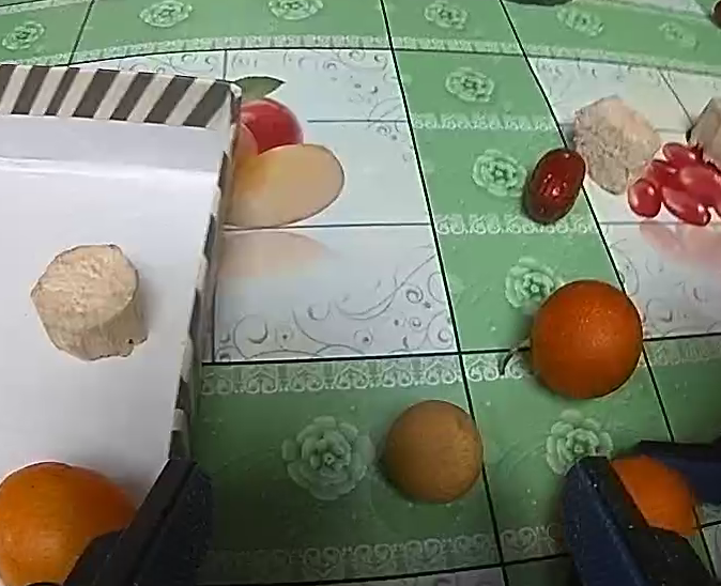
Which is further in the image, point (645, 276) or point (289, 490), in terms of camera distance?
point (645, 276)

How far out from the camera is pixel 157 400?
16.4 cm

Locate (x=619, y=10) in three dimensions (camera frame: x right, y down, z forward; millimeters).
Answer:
(135, -149, 304)

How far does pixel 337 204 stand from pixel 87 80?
0.293 feet

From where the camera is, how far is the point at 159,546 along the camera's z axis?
0.091 metres

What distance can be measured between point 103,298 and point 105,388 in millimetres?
24

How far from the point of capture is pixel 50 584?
77 mm

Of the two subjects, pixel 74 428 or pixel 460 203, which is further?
pixel 460 203

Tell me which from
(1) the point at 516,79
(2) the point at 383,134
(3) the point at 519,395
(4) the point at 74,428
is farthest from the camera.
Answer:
(1) the point at 516,79

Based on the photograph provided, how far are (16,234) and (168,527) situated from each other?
0.131 metres

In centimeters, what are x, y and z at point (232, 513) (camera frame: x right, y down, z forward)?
(-3.1, 5.4, 15.2)

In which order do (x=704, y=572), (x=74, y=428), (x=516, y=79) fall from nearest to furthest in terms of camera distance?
1. (x=704, y=572)
2. (x=74, y=428)
3. (x=516, y=79)

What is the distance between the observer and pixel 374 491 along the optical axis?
0.521 ft

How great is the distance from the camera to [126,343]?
0.166m

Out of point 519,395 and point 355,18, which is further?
point 355,18

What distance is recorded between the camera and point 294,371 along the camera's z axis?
0.177 metres

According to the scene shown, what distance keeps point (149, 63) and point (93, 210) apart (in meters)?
0.084

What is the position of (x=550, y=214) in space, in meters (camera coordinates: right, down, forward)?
(0.061, -0.026, 0.206)

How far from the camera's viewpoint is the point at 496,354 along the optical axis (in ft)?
0.605

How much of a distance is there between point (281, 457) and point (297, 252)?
65mm

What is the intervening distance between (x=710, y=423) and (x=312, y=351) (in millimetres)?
120

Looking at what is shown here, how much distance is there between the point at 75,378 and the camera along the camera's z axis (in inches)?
6.44

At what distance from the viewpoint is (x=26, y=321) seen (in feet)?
0.559
